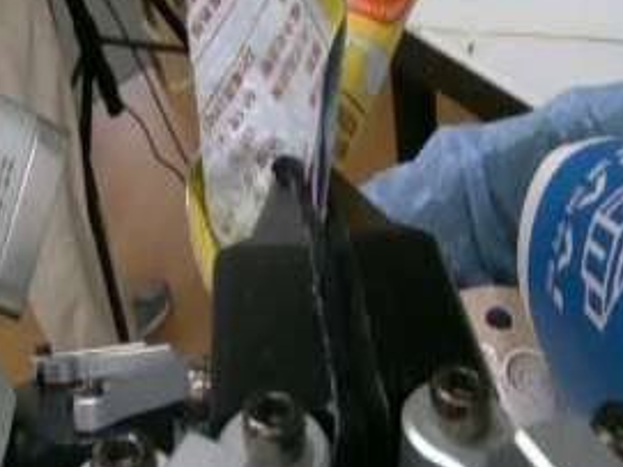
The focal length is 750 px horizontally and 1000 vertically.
estimated depth of the spot at pixel (x=288, y=12) ... 136 millimeters.
estimated depth of the spot at pixel (x=231, y=203) ... 147 millimeters.
estimated depth of the spot at pixel (x=235, y=79) ... 141 millimeters.
estimated depth of the spot at pixel (x=302, y=226) ... 123 millimeters.
